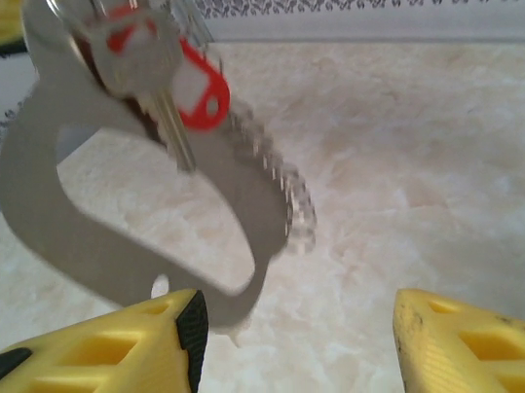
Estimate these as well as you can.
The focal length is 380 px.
- how far do my fingers have to go to hit the key at x=149, y=68, each way
Reply in plain English.
- 4.2 centimeters to the left, 5.0 centimeters up and 3.9 centimeters forward in the hand's frame.
